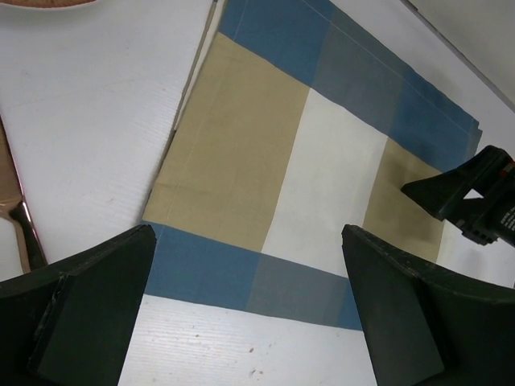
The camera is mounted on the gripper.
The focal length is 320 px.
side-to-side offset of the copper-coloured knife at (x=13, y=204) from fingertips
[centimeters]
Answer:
19 centimeters left
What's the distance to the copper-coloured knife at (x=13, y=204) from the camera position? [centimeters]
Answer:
About 24 centimeters
